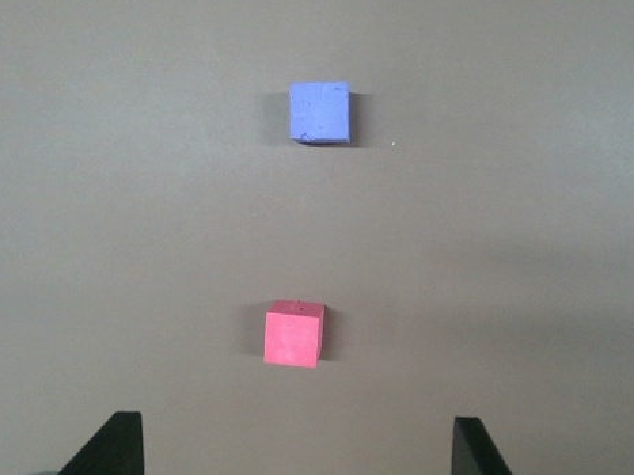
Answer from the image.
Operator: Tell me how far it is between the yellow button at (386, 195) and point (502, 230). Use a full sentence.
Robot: I don't see the yellow button anywhere in the frame.
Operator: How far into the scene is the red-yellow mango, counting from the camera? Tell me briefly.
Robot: I can't find the red-yellow mango in this picture.
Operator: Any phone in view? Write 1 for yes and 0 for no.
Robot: 0
Operator: How far into the scene is the pinkish-red cube, counting from the camera? Tell me briefly.
Robot: 0.585 m.
Operator: Please tell me the depth of the purple-blue cube as seen from the camera. Tell me briefly.
Robot: That's 0.555 m.
